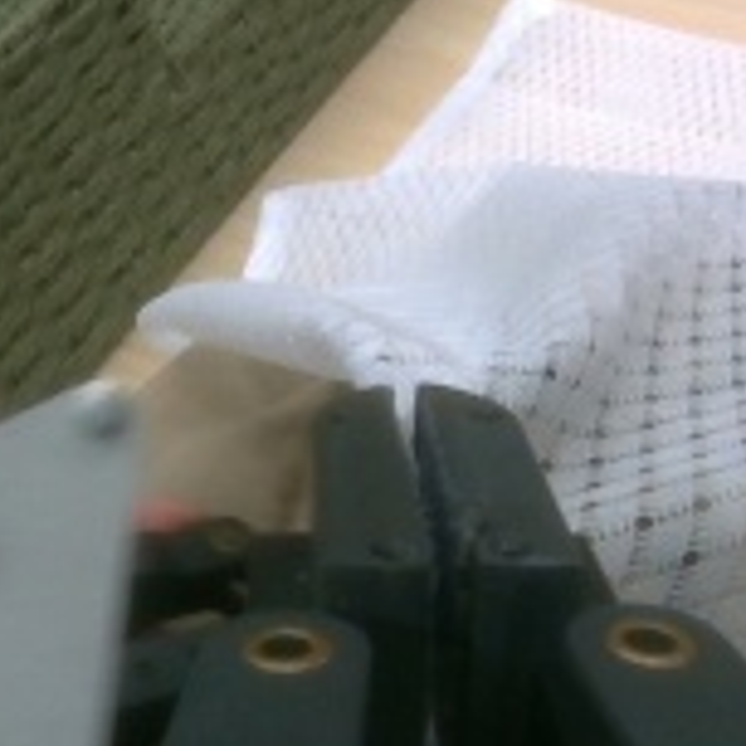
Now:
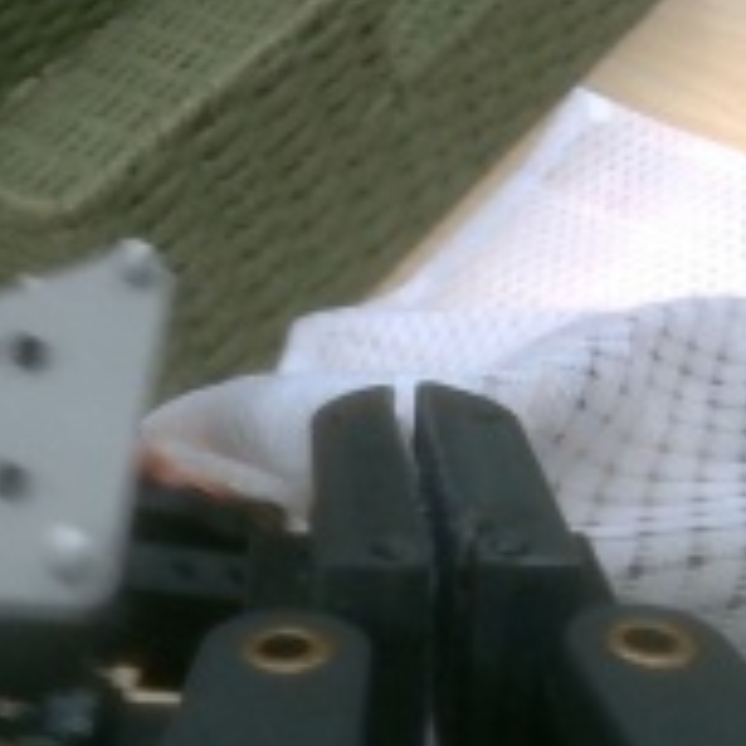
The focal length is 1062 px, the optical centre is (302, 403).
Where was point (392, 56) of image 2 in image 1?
[157, 32]
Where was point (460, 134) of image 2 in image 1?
[251, 106]
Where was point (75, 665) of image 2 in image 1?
out of view
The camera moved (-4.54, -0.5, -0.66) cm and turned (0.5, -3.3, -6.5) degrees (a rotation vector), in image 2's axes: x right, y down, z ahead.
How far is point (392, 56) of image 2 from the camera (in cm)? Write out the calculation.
In image 1: (157, 32)
Lens distortion: small
With the camera's turn undone = (157, 32) rotated by (-0.5, 3.3, 6.5) degrees = (261, 34)
Disparity in x = 261 - 392 = -131 px
Pixels from centre = 261 - 302 = -41 px
Depth = (focal length · move right - pixels from centre · move ahead) / disparity = (1062 · (-4.54) - (-41) · (-0.66)) / (-131) = (-4821.48 - 27.06) / (-131) = -4848.54 / (-131) = 37.0 cm
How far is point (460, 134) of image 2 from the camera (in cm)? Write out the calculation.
In image 1: (251, 106)
Lens distortion: small
With the camera's turn undone = (251, 106) rotated by (-0.5, 3.3, 6.5) degrees = (345, 116)
Disparity in x = 345 - 460 = -115 px
Pixels from centre = 345 - 302 = 43 px
Depth = (focal length · move right - pixels from centre · move ahead) / disparity = (1062 · (-4.54) - 43 · (-0.66)) / (-115) = (-4821.48 - (-28.38)) / (-115) = -4793.1 / (-115) = 41.7 cm
